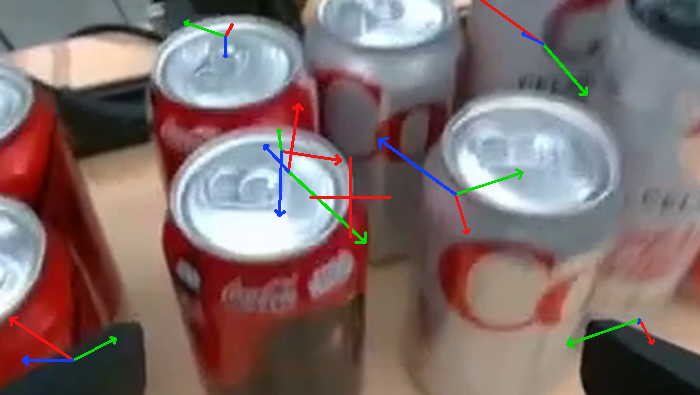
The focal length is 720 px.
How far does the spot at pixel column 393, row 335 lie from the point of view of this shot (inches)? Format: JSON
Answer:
{"result_in": 13.2}
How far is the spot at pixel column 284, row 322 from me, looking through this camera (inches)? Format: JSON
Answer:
{"result_in": 8.6}
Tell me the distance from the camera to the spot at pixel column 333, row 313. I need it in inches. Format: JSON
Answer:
{"result_in": 8.9}
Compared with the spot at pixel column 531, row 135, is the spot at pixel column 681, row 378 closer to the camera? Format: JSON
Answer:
{"result": true}
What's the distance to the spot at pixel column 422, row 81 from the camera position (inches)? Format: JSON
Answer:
{"result_in": 11.2}
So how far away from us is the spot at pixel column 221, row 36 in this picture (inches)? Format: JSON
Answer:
{"result_in": 11.4}
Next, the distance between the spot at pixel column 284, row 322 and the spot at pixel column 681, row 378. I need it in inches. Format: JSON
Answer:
{"result_in": 5.7}
